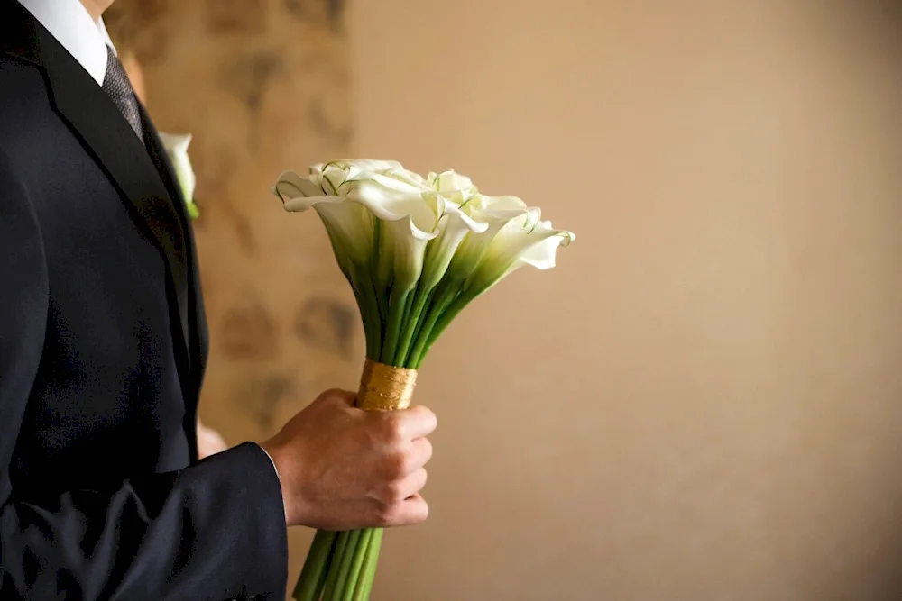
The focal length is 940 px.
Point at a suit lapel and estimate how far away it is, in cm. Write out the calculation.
Pixel: (122, 168)
Opposite edges: (38, 25), (187, 371)
Apparent size = √((187 − 38)² + (371 − 25)²) = 377 px
Real size ≈ 29.4 cm
Distance from the camera = focal length × real size / apparent size = 940 × 29.4 / 377 = 73.3 cm
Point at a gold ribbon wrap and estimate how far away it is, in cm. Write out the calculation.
Pixel: (385, 387)
Opposite edges: (357, 391), (416, 385)
Apparent size = √((416 − 357)² + (391 − 385)²) = 59 px
Real size ≈ 4.7 cm
Distance from the camera = focal length × real size / apparent size = 940 × 4.7 / 59 = 74.9 cm
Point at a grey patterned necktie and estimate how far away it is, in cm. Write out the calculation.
Pixel: (122, 92)
Opposite edges: (106, 47), (142, 143)
Apparent size = √((142 − 106)² + (143 − 47)²) = 103 px
Real size ≈ 8.9 cm
Distance from the camera = focal length × real size / apparent size = 940 × 8.9 / 103 = 81.2 cm
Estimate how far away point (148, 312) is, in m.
0.739
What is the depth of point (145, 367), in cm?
74.0
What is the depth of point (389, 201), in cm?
65.9
